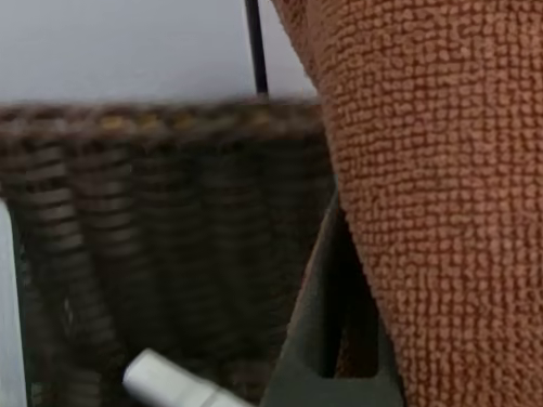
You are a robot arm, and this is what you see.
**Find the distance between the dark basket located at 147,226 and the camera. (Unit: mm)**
232

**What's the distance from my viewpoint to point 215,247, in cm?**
23.6

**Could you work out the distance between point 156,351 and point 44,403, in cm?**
3.9

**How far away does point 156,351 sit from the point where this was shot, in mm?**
262

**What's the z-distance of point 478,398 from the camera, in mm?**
66

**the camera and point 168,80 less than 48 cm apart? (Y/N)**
Y.

